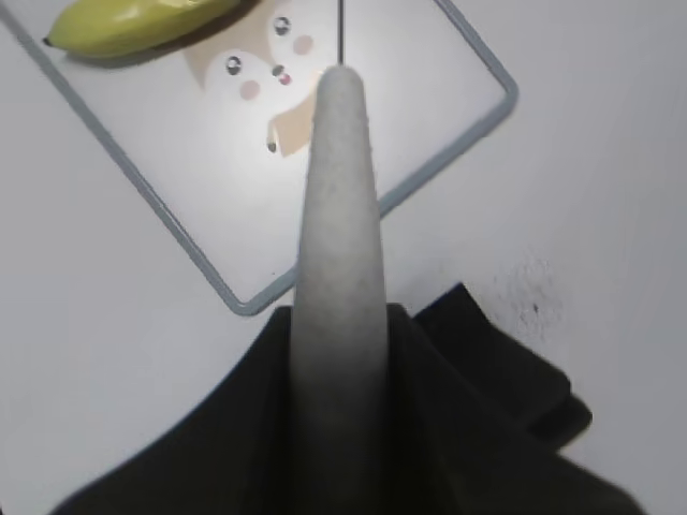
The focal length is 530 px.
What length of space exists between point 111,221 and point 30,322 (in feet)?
0.27

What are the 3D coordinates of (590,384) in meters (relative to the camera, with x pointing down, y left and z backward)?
(0.092, -0.153, -0.332)

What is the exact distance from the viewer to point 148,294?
0.34 meters

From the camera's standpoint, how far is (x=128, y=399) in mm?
337

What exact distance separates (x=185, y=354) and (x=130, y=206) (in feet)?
0.33

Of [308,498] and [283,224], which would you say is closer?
[308,498]

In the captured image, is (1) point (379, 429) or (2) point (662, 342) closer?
(1) point (379, 429)

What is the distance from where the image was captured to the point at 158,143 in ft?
1.08

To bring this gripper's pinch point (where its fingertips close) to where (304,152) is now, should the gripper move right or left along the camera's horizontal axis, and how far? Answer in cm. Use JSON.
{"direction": "left", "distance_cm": 2.4}

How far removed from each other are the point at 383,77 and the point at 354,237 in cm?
24.6

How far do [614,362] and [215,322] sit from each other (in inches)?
9.92

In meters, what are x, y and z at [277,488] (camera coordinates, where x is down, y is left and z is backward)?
(0.037, 0.010, -0.078)

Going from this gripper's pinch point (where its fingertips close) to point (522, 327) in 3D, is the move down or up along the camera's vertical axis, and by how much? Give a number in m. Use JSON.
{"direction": "down", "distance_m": 0.031}

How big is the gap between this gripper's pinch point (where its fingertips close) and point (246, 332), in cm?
22.6

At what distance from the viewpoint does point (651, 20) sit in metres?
0.33

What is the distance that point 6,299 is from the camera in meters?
0.34

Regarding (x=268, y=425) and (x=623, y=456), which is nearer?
(x=268, y=425)

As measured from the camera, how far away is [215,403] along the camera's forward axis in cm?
8.0

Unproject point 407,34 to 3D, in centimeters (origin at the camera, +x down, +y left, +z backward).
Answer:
(-12.4, -3.8, -32.5)

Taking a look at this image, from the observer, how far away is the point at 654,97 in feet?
1.08

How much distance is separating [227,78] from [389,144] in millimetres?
108

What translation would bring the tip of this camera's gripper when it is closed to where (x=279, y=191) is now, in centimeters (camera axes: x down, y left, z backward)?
(-5.4, 4.0, -20.7)

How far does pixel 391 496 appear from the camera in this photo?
91 mm

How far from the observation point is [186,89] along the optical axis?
1.075 ft
